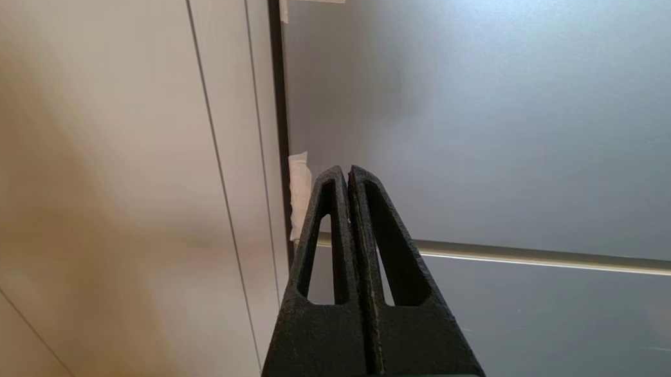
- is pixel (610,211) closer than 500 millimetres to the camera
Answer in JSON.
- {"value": true}
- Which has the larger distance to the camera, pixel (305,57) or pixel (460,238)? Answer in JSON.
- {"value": "pixel (460,238)"}
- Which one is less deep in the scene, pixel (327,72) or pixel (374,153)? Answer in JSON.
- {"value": "pixel (327,72)"}
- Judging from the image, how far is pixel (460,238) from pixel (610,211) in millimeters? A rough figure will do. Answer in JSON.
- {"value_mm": 122}
